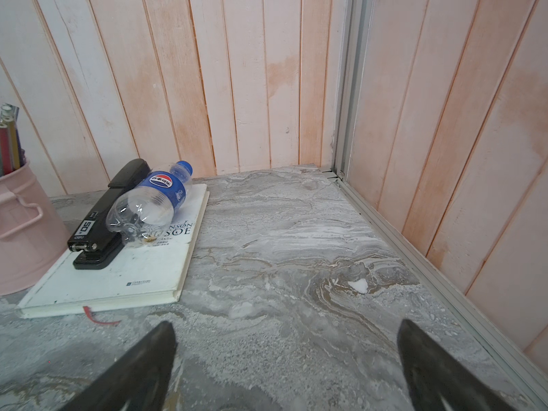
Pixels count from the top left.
Right or left: which way to slide the gripper toward the white book? Reply in plain English.
Left, no doubt.
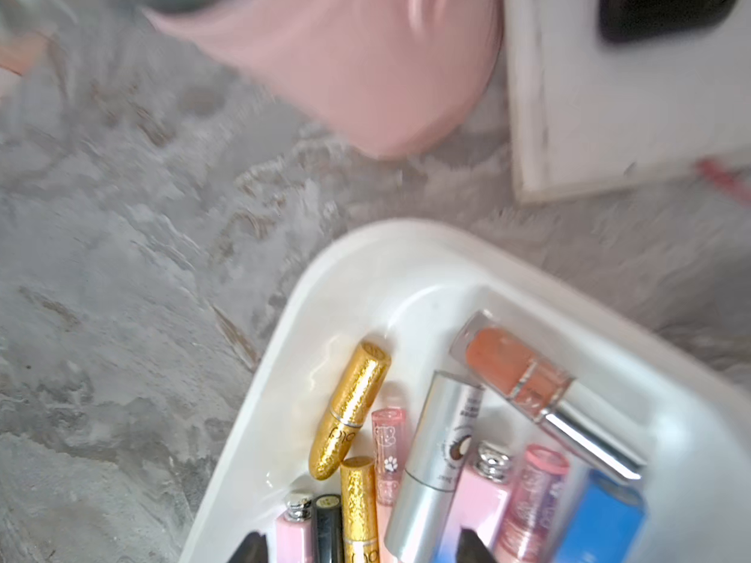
Right or left: which way to slide the gripper toward the lipstick near (501, 358)? Reply in plain English.
Right, no doubt.
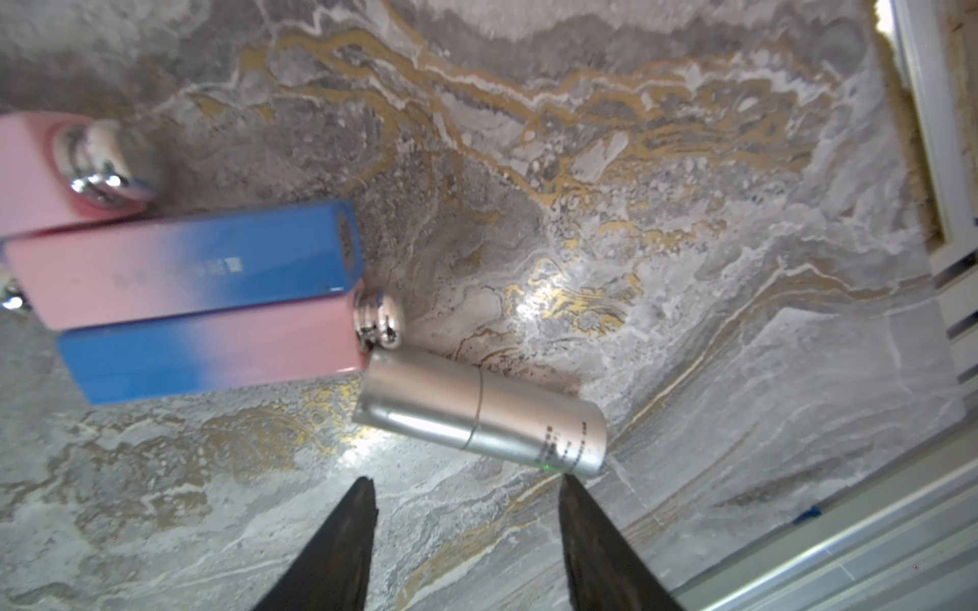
Right or left: which way to slide the gripper toward the silver tube near (429, 397)? Reply in plain English.
Left, no doubt.
